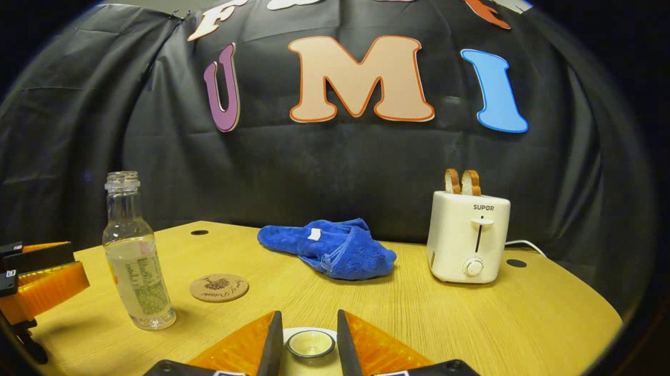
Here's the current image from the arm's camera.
**nearer the camera? the spot at 350,199 or the coaster near 219,287**
coaster near 219,287

**Can you tell how far the spot at 359,76 is from the camera? Give it in cm. Just the number.**
57.7

**At what distance from the camera does the spot at 246,335 appear? Give it in cm. Just the number.**
9.2

**The spot at 361,209 or the spot at 439,201: which one is farther away from the camera?**
spot at 361,209

**I'm trying to figure out if the spot at 204,121 or the spot at 424,306 is closer to the camera. Which?**
spot at 424,306

**Distance, the spot at 424,306 to the coaster near 219,287? Give it in cm. Just the number.**
31.0

